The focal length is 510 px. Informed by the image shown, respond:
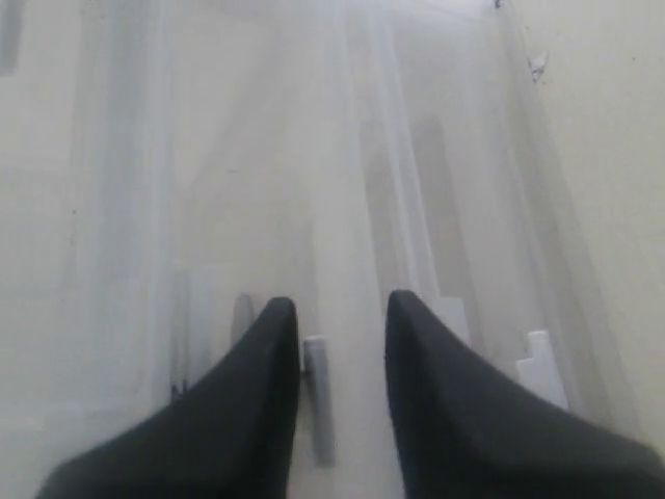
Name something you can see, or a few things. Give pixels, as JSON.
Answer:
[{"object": "little white handle", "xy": [318, 395]}]

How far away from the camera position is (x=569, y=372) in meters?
0.18

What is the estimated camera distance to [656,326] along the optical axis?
0.527 feet

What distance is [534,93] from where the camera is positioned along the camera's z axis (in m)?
0.21

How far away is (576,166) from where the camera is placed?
18.9 centimetres

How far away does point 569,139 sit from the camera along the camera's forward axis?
0.19 metres

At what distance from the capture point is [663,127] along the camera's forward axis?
0.531 feet

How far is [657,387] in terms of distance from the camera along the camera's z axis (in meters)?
0.16

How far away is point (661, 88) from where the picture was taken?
6.46 inches
